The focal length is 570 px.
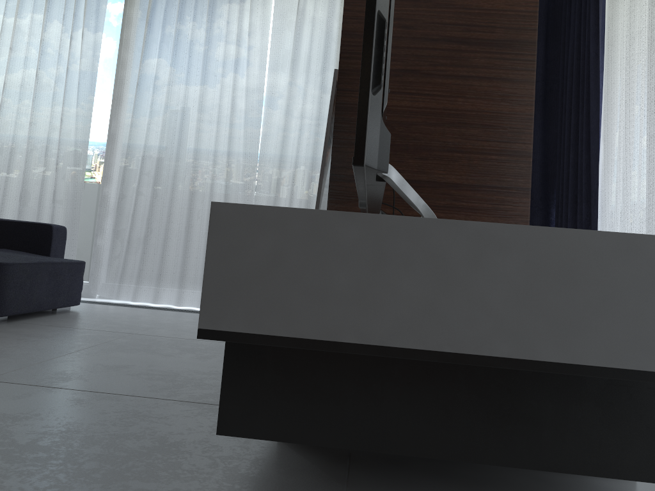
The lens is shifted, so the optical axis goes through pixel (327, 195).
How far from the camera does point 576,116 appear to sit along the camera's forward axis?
3504 millimetres

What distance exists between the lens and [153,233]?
4.03 metres

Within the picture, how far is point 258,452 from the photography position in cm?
124

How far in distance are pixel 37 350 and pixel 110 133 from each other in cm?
245

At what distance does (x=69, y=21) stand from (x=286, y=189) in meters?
2.15

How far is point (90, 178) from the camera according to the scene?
4.28 meters

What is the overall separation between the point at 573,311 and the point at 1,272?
262 cm

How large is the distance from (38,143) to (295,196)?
200cm

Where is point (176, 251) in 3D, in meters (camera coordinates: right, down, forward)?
(-1.08, 0.40, 4.04)

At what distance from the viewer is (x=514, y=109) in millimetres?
2255

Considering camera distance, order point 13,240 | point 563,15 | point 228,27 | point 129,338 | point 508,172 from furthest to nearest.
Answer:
point 228,27 → point 563,15 → point 13,240 → point 129,338 → point 508,172

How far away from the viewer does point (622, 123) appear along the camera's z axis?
3.09 metres

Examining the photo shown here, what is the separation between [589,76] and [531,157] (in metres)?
1.49

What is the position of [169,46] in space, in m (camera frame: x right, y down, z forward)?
(-1.18, -1.11, 4.23)

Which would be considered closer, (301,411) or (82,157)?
(301,411)

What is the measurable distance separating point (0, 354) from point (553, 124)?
3.49 meters

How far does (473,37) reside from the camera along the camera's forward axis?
230 centimetres

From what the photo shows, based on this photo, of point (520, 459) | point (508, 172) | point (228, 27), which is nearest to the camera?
point (520, 459)

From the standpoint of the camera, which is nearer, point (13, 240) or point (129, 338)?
point (129, 338)

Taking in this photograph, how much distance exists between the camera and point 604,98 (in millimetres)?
3214

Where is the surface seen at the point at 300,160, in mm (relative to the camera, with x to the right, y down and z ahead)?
(-193, -244, 4019)

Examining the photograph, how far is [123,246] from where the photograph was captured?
4.06m

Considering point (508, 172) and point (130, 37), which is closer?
point (508, 172)
